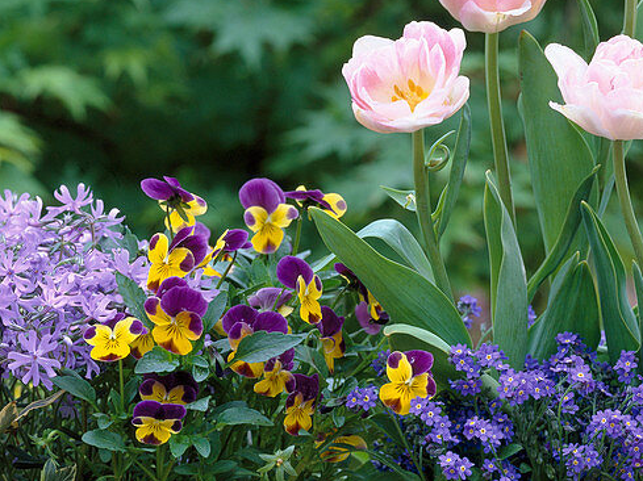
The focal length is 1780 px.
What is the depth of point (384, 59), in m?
0.86
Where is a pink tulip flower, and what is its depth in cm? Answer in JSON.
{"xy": [631, 88], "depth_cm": 81.7}
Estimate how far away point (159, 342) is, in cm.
84.3
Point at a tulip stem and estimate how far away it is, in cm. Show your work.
Position in the image: (497, 120)
Edge pixels: (487, 33), (514, 224)
Span in the image = sqrt((514 - 487)**2 + (224 - 33)**2) = 193 px
Actual span ~ 10.0 cm
Distance = focal length * actual span / span in the image = 1780 * 10.0 / 193 = 92.2 cm
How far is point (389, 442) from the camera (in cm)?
90.2
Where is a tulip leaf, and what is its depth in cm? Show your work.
Position in the image: (552, 151)
Edge pixels: (529, 33), (562, 262)
Span in the image = sqrt((562 - 529)**2 + (262 - 33)**2) = 231 px
Actual span ~ 12.2 cm
Distance = focal length * actual span / span in the image = 1780 * 12.2 / 231 = 94.0 cm
